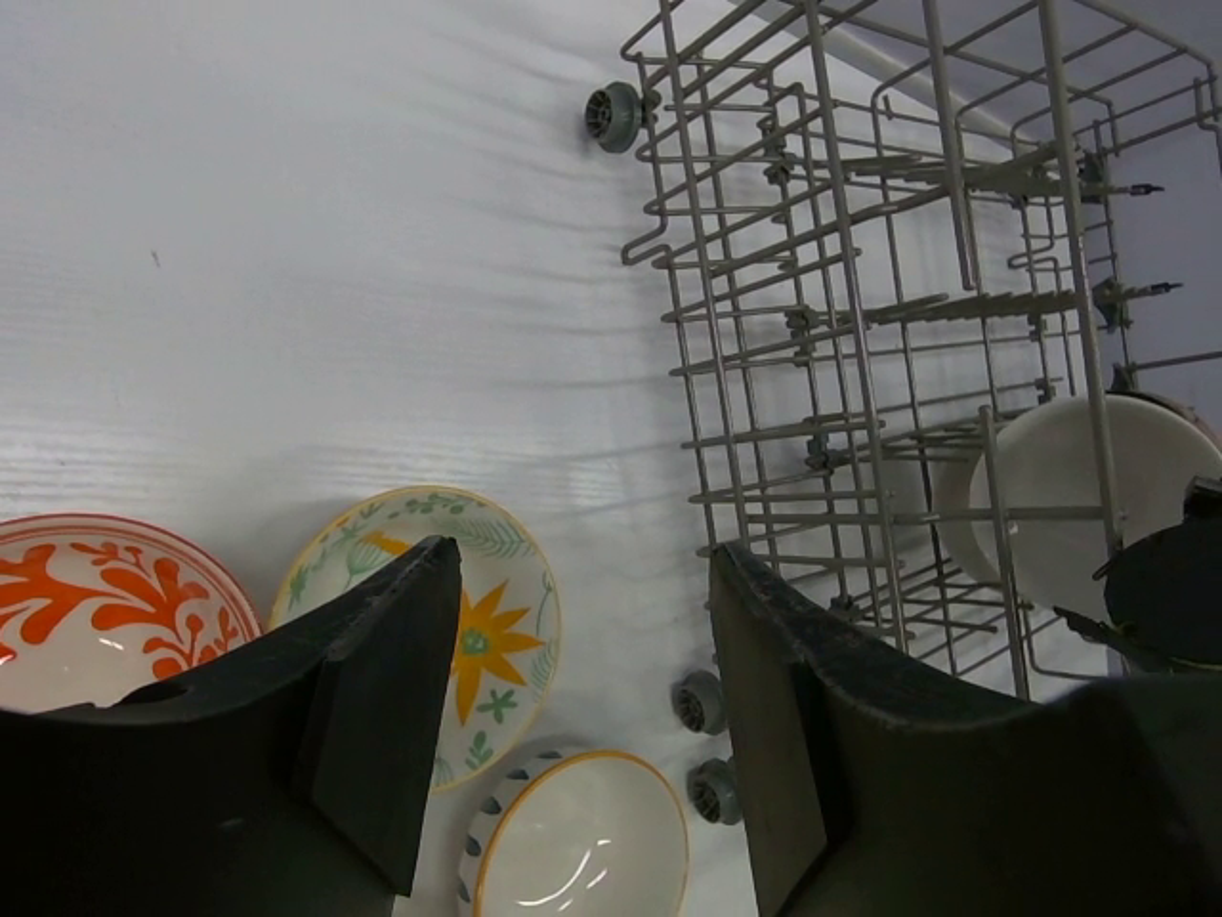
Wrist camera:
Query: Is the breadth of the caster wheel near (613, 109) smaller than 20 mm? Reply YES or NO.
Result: NO.
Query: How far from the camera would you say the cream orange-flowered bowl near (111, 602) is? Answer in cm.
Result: The cream orange-flowered bowl near (111, 602) sits about 26.5 cm away.
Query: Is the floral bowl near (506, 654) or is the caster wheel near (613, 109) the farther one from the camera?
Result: The caster wheel, it's more distant.
